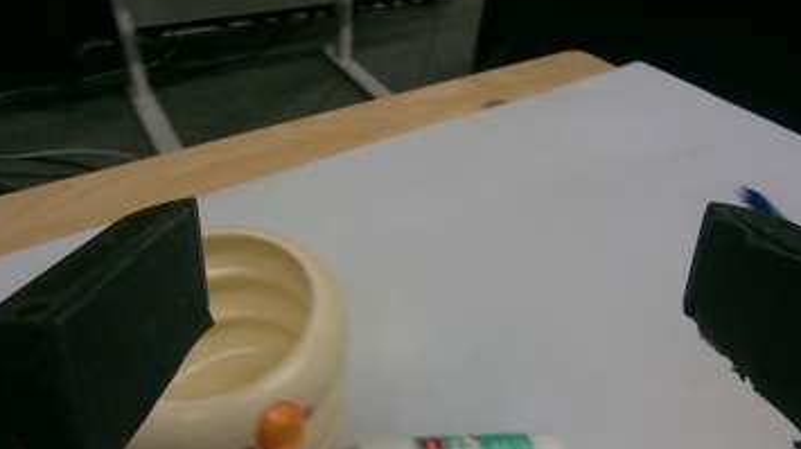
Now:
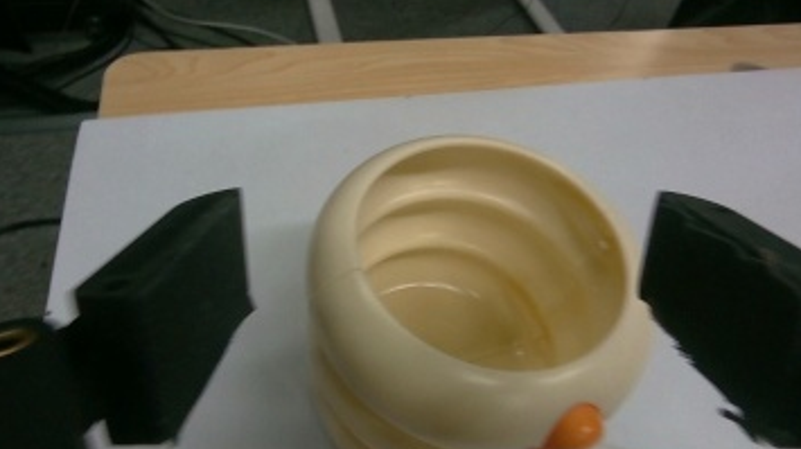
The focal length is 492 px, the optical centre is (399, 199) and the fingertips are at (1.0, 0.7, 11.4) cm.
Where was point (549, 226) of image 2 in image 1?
[282, 279]
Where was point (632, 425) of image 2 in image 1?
[389, 414]
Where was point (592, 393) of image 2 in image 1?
[288, 391]
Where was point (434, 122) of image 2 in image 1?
[228, 213]
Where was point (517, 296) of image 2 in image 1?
[290, 339]
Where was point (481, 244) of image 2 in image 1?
[254, 308]
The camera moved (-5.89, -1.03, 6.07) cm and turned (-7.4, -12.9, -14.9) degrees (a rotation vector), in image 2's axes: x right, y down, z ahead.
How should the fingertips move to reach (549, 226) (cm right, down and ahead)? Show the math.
Match in image 1: (282, 279)
Lens distortion: small
With the camera's turn undone = (282, 279) rotated by (7.4, 12.9, 14.9) degrees = (387, 196)
Parallax in x = 387 - 549 = -162 px
Pixels from centre = 387 - 399 = -12 px
Depth = (focal length × move right - pixels from centre × move ahead) / parallax = (492 × (-5.89) - (-12) × 6.07) / (-162) = (-2897.88 - (-72.84)) / (-162) = -2825.04 / (-162) = 17.4 cm
Right of the camera = (x - centre x) × depth / focal length = (549 - 399) × 17.4 / 492 = 5.3 cm
Down from the camera = (y - centre y) × depth / focal length = (226 - 199) × 17.4 / 492 = 1.0 cm
From the fingertips = (right, down, depth) - fingertips = (5.3, 1.0, 17.4) - (1.0, 0.7, 11.4) = (4.3, 0.3, 6.0) cm
Would closing now pinch that exact spot? no
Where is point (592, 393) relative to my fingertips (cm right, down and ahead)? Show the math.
Match in image 1: (288, 391)
Lens distortion: small
With the camera's turn undone = (288, 391) rotated by (7.4, 12.9, 14.9) degrees = (367, 298)
Parallax in x = 367 - 592 = -225 px
Pixels from centre = 367 - 399 = -32 px
Depth = (focal length × move right - pixels from centre × move ahead) / parallax = (492 × (-5.89) - (-32) × 6.07) / (-225) = (-2897.88 - (-194.24)) / (-225) = -2703.64 / (-225) = 12.0 cm
Right of the camera = (x - centre x) × depth / focal length = (592 - 399) × 12.0 / 492 = 4.7 cm
Down from the camera = (y - centre y) × depth / focal length = (393 - 199) × 12.0 / 492 = 4.7 cm
From the fingertips = (right, down, depth) - fingertips = (4.7, 4.7, 12.0) - (1.0, 0.7, 11.4) = (3.7, 4.0, 0.6) cm
Would closing now pinch that exact spot? no
